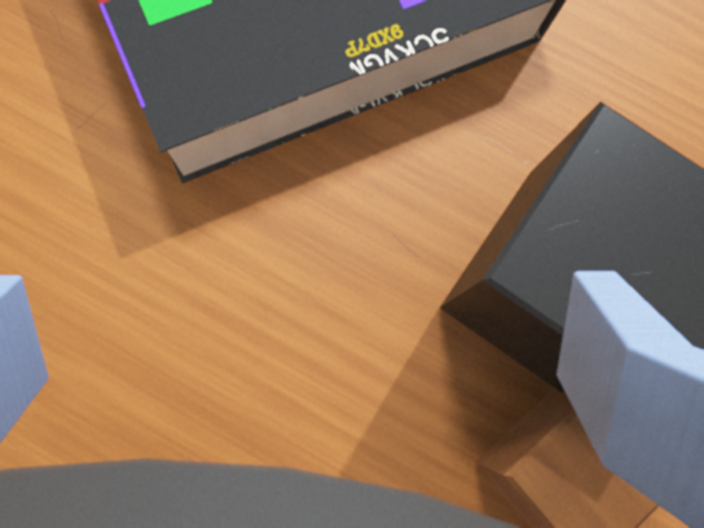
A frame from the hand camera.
If you stretched a string from the block at (589, 227) straight to the cube at (560, 473), how long would it be?
[A] 38mm
[B] 63mm
[C] 106mm
Answer:
[B]
What's the z-distance of the cube at (560, 473) from the camera?
[A] 29mm
[B] 90mm
[C] 157mm
[D] 51mm
Answer:
[C]
Which is closer: the spot at pixel (14, 437), the block at (589, 227)?
[A] the spot at pixel (14, 437)
[B] the block at (589, 227)
Answer:
[B]
